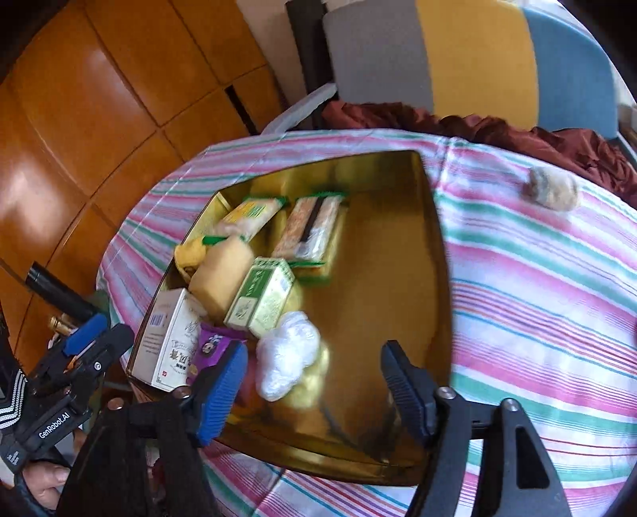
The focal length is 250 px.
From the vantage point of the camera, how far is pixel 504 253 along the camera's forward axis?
17.5cm

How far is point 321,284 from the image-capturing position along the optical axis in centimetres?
22.9

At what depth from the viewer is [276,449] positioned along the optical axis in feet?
0.459

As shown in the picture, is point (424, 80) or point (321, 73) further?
point (321, 73)

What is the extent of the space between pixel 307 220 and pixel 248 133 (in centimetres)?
108.6

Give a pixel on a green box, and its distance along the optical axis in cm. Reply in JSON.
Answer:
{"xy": [259, 298], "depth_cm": 19.7}

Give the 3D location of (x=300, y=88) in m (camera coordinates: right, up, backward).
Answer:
(-0.071, 1.048, -1.059)

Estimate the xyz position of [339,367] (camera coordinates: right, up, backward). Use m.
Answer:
(0.020, -0.070, -0.180)

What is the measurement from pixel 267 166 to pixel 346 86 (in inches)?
25.38

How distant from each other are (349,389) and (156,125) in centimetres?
105.1

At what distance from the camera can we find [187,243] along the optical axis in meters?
0.246

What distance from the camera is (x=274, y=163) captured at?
41.1 centimetres

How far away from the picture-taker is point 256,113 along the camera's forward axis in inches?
39.84

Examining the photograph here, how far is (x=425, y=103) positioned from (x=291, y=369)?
89.5 centimetres

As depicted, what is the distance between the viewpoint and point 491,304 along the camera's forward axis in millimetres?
158

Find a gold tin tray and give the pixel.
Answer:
(438, 238)

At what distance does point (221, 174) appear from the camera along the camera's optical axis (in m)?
0.481

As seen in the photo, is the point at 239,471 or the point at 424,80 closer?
the point at 239,471

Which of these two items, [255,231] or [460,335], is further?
[255,231]
